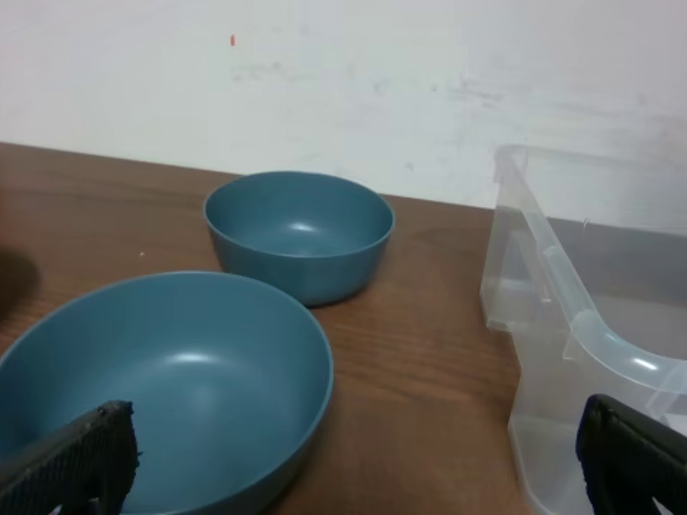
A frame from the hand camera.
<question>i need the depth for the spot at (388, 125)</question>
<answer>56.2 centimetres</answer>
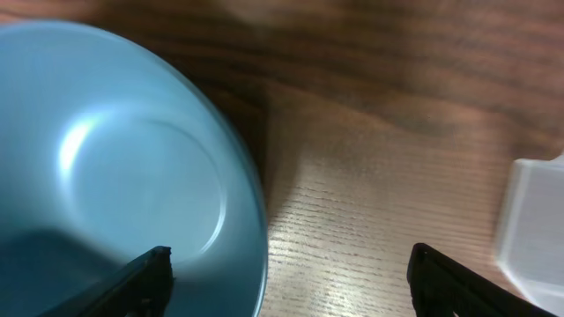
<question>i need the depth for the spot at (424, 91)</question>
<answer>14.6 centimetres</answer>
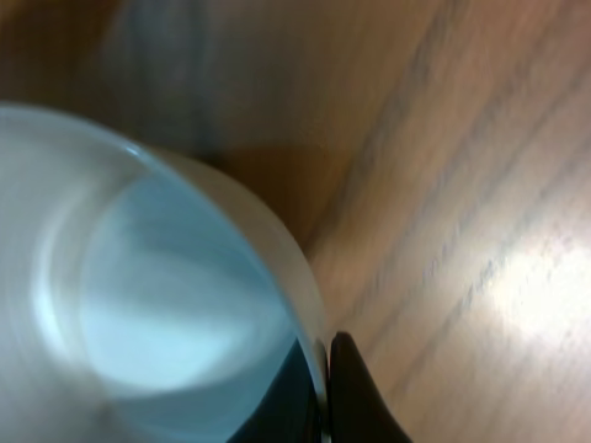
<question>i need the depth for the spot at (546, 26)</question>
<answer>9.4 centimetres</answer>
